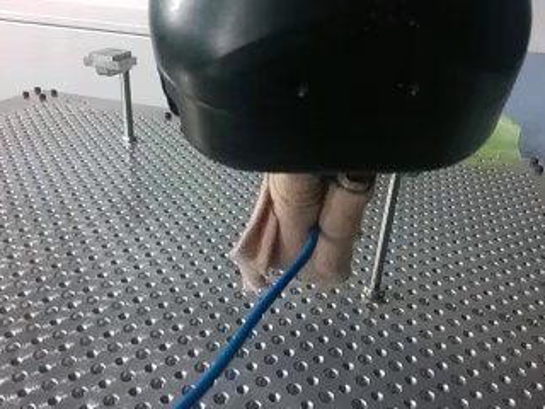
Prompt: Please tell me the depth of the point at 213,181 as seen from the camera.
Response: The depth is 58.9 cm.

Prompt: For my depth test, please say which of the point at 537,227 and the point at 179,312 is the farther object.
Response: The point at 537,227 lies farther out.

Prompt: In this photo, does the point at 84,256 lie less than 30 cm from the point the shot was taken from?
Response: No.

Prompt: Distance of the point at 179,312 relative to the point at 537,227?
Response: Just about 38.0 cm.

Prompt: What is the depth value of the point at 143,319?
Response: Approximately 36.4 cm.

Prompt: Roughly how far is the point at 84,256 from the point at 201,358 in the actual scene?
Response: Straight line: 15.9 cm.

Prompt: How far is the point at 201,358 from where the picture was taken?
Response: It's about 33.3 cm away.

